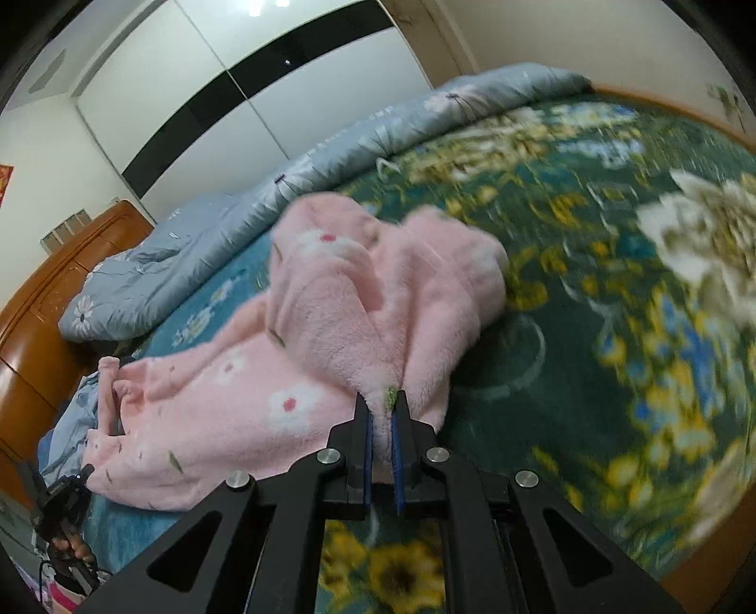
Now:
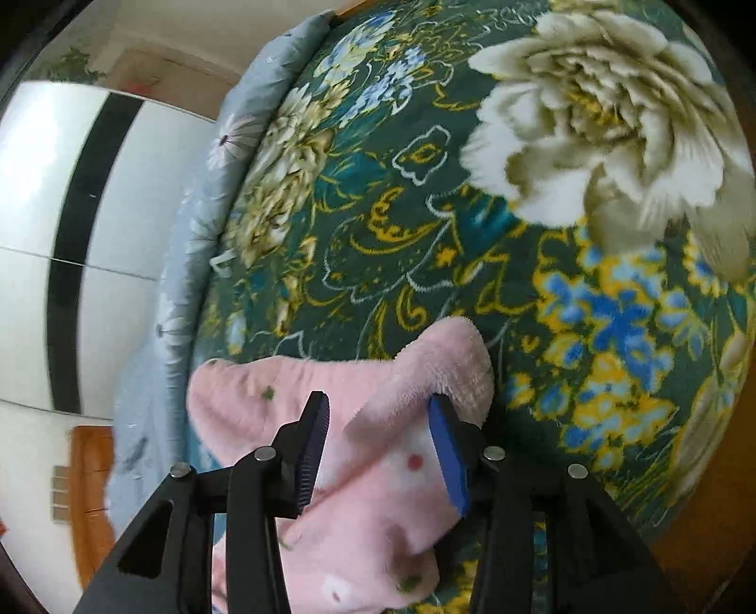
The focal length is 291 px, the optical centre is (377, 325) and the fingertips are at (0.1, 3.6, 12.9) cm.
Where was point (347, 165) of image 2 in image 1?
[549, 168]
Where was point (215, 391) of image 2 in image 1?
[333, 208]
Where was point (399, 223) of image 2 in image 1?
[575, 215]
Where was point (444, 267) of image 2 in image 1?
[596, 253]
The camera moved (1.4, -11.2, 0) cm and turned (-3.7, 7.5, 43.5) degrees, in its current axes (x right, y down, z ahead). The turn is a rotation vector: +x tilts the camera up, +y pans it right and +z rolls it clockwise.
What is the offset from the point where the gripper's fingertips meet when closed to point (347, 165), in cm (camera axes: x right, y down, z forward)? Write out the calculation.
Match in image 1: (549, 168)
Lens distortion: too large to triangulate
Depth by eye ≈ 24.6 cm
Right of the camera ≈ -2.9 cm
Down from the camera ≈ -15.4 cm
Offset = (right, down, depth) - fingertips = (-2.9, -15.4, 24.6) - (0.1, 3.6, 12.9) = (-3.0, -19.0, 11.7) cm
Is that point where the fingertips would close? no
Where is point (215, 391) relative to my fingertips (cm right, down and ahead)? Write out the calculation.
Match in image 1: (333, 208)
Lens distortion: too large to triangulate
Depth by eye ≈ 23.7 cm
Right of the camera ≈ -15.2 cm
Down from the camera ≈ 6.1 cm
Offset = (right, down, depth) - fingertips = (-15.2, 6.1, 23.7) - (0.1, 3.6, 12.9) = (-15.3, 2.5, 10.8) cm
Is that point where the fingertips would close? no
